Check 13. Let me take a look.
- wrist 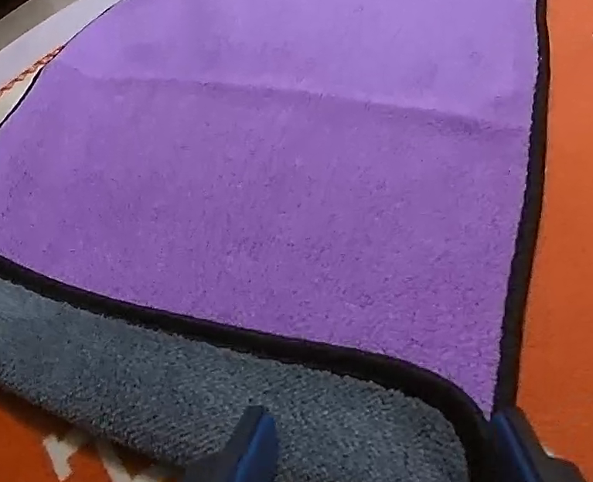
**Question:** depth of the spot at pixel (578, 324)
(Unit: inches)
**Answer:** 5.5 in

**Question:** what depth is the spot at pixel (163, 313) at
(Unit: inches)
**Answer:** 5.8 in

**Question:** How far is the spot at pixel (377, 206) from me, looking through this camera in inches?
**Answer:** 6.7 in

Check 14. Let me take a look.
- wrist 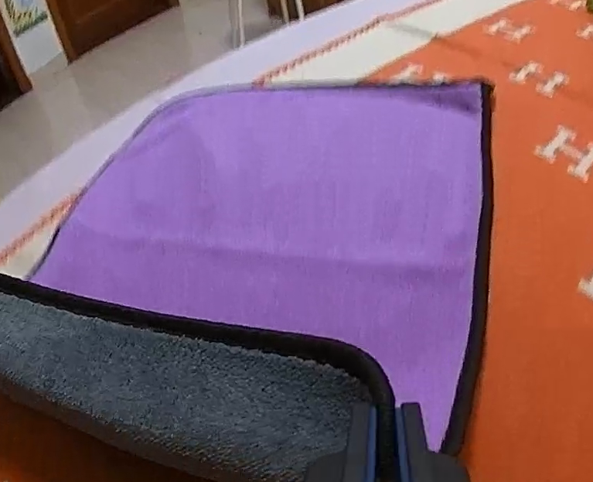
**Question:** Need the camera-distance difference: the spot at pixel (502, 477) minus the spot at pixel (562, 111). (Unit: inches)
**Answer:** -6.7 in

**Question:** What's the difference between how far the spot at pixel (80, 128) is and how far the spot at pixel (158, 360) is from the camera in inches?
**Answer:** 76.1 in

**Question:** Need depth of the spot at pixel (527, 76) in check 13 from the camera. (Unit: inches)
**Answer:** 8.1 in

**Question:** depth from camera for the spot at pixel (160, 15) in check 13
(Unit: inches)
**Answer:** 11.0 in

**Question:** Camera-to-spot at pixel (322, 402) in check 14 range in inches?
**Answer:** 5.6 in

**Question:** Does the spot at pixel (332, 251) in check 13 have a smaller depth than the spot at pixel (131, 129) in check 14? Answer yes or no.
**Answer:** Yes

